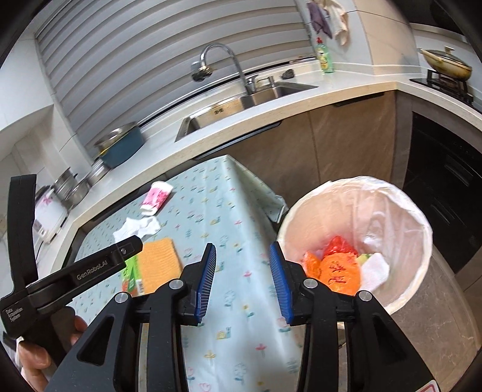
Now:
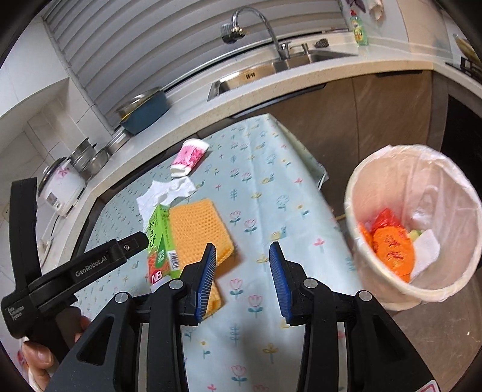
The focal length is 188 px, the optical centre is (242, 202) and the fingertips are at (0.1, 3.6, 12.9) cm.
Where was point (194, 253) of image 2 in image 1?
[154, 281]
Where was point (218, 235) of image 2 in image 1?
[172, 269]
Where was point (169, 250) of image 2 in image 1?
[137, 278]
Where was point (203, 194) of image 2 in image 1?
[165, 232]
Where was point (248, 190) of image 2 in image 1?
[200, 230]
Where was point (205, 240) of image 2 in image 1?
[162, 272]
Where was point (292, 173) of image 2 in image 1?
[234, 215]
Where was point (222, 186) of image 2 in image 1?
[180, 226]
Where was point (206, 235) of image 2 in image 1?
[164, 267]
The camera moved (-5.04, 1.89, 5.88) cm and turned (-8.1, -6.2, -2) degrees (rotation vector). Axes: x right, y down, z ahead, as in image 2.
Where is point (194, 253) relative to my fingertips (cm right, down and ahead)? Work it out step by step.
Same point in image 1: (154, 281)
Lens distortion: too large to triangulate
Depth ≈ 19.8 cm
Right of the camera ≈ -5.2 cm
Down from the camera ≈ 5.6 cm
Offset = (right, down, depth) - fingertips = (-5.2, 5.6, 19.8) - (0.1, 3.6, 12.9) = (-5.3, 2.0, 6.9) cm
Between the fingers? no
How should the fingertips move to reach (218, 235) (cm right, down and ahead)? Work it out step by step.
Same point in image 1: (172, 269)
Lens distortion: too large to triangulate
Depth ≈ 21.5 cm
Right of the camera = (x - centre x) · depth / focal length = (218 - 242) · 21.5 / 188 = -2.7 cm
Down from the camera = (y - centre y) · depth / focal length = (235 - 202) · 21.5 / 188 = 3.8 cm
Offset = (right, down, depth) - fingertips = (-2.7, 3.8, 21.5) - (0.1, 3.6, 12.9) = (-2.8, 0.2, 8.6) cm
Between the fingers? no
